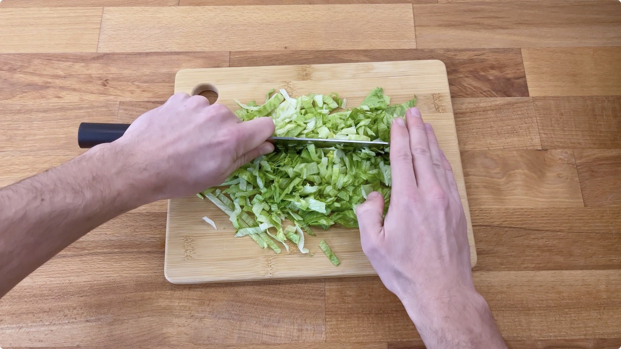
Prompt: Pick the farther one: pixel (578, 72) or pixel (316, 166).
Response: Pixel (578, 72).

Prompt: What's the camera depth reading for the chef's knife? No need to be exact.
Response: 46 cm.

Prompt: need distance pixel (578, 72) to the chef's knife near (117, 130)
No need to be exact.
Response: 57 cm.

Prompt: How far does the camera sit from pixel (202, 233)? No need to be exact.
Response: 49 cm.

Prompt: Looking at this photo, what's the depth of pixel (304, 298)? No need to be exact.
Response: 49 cm.

